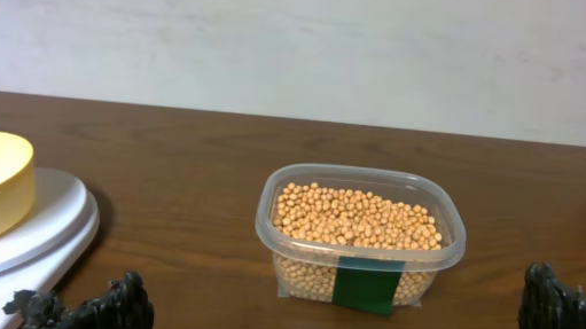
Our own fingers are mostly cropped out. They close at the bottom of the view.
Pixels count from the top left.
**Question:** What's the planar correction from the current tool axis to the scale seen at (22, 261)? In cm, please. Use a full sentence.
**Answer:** Aligning the claw with the scale seen at (22, 261) in gripper coordinates takes 22.2 centimetres left and 9.4 centimetres down.

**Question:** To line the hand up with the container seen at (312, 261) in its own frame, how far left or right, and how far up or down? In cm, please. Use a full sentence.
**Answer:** In the gripper frame, pointing the fingers straight at the container seen at (312, 261) calls for a shift of 1.1 centimetres left and 8.7 centimetres down.

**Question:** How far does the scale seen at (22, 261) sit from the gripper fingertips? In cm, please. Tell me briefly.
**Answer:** Straight-line range from the fingertips to the scale: 28.1 centimetres.

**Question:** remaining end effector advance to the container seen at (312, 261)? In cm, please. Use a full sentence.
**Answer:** Measured along the approach axis, the fingertips are short of the container seen at (312, 261) by 13.8 centimetres.

